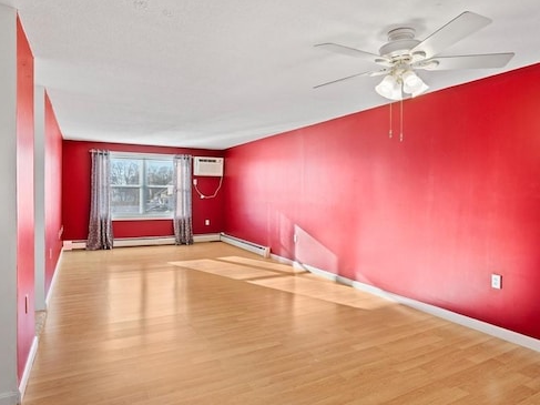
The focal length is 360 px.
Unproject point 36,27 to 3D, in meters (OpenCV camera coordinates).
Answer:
(-1.43, -1.07, 2.19)

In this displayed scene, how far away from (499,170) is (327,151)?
2338mm

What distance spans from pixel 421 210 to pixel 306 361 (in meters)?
2.01

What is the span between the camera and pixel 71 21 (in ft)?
6.93

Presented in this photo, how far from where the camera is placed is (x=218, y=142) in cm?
717

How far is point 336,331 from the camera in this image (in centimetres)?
314

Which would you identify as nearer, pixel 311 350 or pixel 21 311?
pixel 21 311

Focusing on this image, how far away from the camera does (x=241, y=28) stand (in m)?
2.16

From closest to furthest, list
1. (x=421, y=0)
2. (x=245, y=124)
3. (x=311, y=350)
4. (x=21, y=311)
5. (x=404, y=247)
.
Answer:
(x=421, y=0), (x=21, y=311), (x=311, y=350), (x=404, y=247), (x=245, y=124)

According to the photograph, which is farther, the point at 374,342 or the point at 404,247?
the point at 404,247

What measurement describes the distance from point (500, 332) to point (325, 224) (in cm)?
251

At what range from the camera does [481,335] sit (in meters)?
3.05

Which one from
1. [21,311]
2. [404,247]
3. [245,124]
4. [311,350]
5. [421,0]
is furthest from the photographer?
[245,124]

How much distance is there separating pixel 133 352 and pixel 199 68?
226 centimetres

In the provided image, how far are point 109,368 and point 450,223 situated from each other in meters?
3.13

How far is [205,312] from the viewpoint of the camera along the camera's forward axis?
3600 millimetres

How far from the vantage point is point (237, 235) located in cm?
777

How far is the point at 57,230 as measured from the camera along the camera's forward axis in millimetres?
5512

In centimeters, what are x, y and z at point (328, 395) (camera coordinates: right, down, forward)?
(36, 116, 217)

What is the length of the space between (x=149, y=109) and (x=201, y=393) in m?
3.29

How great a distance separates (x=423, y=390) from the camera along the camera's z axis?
223cm

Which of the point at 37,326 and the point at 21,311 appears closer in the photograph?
the point at 21,311

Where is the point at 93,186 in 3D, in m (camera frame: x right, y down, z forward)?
(-3.49, -0.31, 7.12)
